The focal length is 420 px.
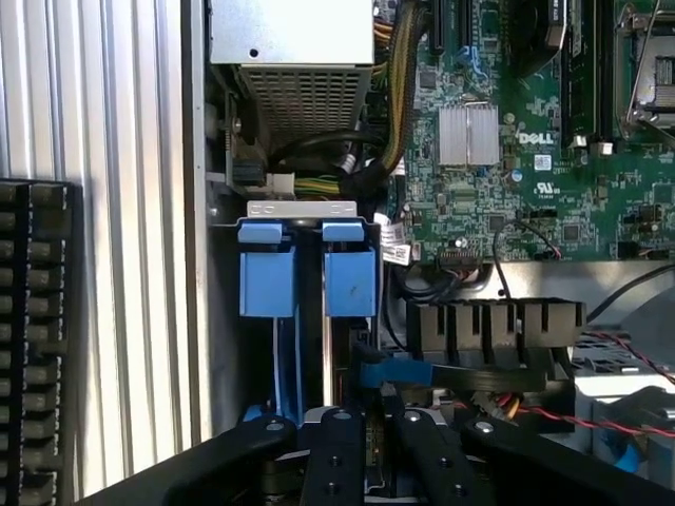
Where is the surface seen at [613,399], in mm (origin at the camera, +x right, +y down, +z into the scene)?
(156, 80, 232)

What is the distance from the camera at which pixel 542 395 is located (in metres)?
0.236

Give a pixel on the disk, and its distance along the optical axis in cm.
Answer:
[349, 285], 17.1 cm

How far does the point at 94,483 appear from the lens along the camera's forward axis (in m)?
0.331

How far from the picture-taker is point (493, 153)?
11.82 inches

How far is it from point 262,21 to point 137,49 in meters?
0.220

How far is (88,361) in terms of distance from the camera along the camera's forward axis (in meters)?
0.325

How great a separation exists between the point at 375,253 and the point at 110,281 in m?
0.247

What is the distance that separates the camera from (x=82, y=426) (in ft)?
1.073

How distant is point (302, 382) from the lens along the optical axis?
0.213m

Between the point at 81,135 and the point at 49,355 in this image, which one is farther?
the point at 81,135

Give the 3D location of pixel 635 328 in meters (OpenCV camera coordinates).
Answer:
(0.206, 0.049, 0.283)

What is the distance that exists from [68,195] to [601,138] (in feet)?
1.282

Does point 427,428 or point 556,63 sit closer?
point 427,428

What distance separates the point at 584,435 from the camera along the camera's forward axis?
0.775 feet

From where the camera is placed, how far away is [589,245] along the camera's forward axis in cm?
31.7

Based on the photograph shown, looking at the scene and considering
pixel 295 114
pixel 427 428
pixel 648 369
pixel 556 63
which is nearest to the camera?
pixel 427 428

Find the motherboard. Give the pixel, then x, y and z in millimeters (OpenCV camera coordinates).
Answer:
[527,137], at (144, -91, 311)

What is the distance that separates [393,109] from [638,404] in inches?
7.61
